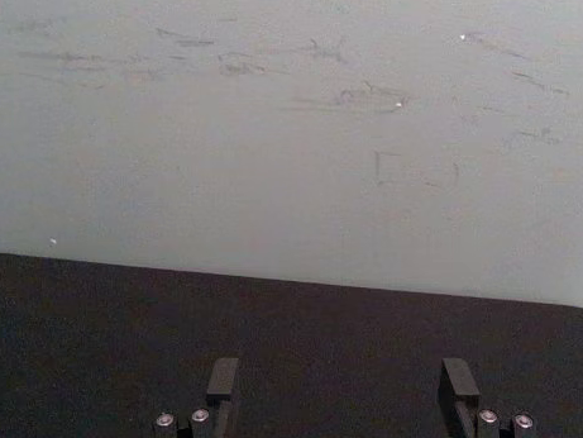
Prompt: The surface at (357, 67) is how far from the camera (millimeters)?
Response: Roughly 350 millimeters

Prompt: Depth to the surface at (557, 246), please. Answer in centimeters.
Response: Roughly 40.0 centimeters

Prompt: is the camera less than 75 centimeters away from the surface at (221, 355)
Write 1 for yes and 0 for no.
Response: 1

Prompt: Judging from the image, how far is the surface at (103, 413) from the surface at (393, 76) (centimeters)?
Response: Roughly 28.6 centimeters

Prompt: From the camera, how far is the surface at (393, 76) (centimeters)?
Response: Roughly 35.2 centimeters

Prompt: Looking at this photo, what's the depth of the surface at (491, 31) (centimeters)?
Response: Roughly 33.6 centimeters

